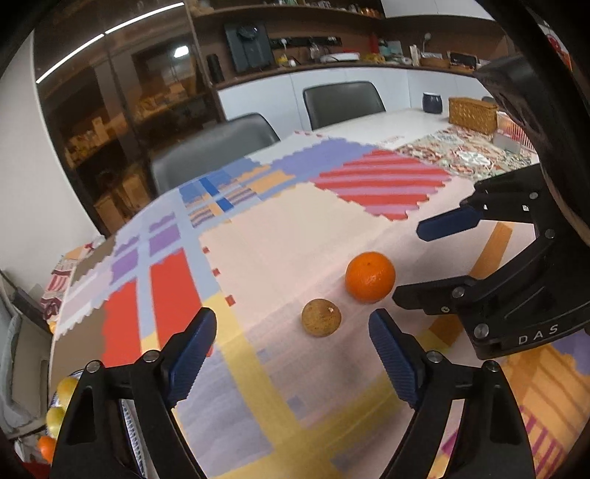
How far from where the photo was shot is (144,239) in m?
0.349

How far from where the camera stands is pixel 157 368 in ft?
0.210

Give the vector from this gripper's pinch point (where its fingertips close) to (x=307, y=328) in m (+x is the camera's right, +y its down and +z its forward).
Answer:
(0.011, 0.020, 0.024)

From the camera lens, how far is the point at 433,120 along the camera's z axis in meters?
0.575

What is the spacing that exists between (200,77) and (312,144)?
2.635ft

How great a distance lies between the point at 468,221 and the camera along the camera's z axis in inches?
5.02

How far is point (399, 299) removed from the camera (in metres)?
0.123

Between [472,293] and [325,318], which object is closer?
[472,293]

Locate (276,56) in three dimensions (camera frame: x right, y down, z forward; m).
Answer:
(-0.108, -1.322, 1.115)

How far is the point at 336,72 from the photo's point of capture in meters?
0.991

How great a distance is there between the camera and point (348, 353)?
5.79 inches

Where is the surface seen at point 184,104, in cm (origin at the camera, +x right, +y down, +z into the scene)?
(-52.7, -71.0, 84.2)

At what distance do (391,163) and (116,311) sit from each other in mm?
483

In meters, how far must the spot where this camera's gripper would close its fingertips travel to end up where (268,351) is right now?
0.056

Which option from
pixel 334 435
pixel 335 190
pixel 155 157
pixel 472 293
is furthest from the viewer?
pixel 155 157

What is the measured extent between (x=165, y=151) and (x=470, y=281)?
2.125 ft

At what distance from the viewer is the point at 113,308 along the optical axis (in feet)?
0.764

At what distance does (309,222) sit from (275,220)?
4.7 centimetres

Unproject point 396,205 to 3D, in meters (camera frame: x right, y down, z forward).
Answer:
(0.130, -0.057, 0.259)

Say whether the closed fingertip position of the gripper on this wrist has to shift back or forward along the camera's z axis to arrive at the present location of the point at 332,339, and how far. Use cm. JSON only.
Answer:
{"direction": "forward", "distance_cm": 2.8}

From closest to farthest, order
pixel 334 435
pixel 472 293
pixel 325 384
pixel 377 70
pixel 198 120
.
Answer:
pixel 472 293
pixel 334 435
pixel 325 384
pixel 198 120
pixel 377 70

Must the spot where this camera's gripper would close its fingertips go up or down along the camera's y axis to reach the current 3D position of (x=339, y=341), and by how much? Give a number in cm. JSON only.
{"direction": "down", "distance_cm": 3.2}

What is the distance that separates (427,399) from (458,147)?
1.808ft

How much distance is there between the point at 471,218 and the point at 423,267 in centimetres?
7.1

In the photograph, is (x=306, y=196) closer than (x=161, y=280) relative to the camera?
No

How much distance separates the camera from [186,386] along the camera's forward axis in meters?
0.070
